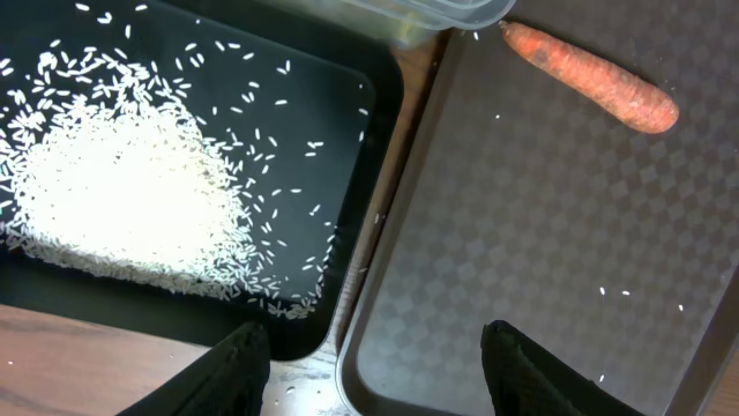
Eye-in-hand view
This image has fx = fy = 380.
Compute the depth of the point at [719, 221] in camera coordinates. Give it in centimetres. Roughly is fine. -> about 28 centimetres
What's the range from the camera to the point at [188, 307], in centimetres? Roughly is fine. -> about 24 centimetres
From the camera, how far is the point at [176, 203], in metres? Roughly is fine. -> about 0.23 metres
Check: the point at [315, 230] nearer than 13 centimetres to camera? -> no
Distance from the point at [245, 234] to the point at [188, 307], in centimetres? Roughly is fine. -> about 6 centimetres
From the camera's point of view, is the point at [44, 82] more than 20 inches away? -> no
